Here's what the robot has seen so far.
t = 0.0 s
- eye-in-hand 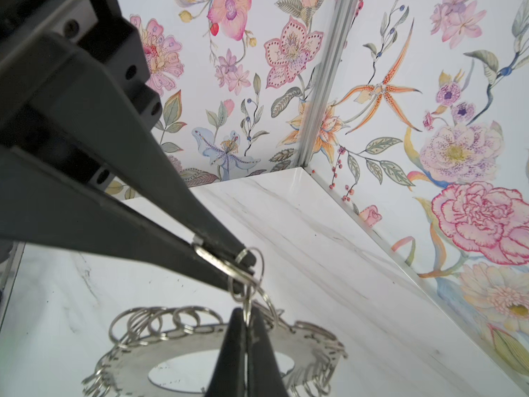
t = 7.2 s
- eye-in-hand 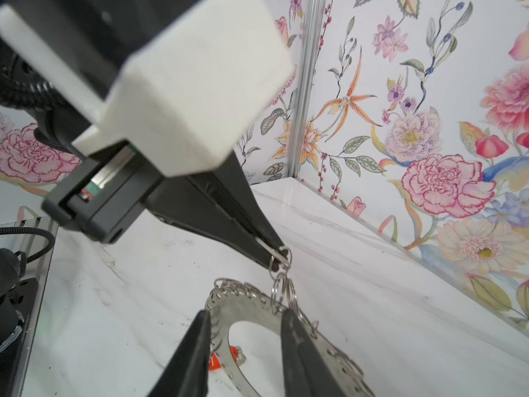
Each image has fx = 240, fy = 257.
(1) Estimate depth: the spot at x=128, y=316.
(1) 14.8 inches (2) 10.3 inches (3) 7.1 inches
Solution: 1
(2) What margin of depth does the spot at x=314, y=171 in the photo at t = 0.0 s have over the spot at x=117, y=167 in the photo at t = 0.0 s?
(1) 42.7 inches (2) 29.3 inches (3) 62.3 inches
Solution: 2
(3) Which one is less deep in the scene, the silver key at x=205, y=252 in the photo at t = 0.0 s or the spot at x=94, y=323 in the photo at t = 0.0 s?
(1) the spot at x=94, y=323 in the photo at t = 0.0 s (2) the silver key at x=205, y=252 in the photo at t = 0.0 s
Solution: 2
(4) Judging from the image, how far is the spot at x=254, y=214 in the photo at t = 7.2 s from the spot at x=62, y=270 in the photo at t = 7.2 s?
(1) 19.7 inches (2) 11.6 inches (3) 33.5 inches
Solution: 1
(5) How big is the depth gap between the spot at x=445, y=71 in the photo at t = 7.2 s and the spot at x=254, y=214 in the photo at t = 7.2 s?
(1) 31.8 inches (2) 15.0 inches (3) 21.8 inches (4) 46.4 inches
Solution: 2
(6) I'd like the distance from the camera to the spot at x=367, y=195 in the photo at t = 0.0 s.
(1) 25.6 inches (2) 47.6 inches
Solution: 1
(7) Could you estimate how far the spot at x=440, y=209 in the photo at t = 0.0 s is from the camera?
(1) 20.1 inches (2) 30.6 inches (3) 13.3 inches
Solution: 1
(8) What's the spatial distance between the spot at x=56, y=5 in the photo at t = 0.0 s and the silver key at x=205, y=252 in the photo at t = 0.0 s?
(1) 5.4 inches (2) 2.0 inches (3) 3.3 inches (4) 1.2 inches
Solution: 3
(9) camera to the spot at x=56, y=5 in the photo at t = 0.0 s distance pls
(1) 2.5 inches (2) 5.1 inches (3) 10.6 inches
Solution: 1
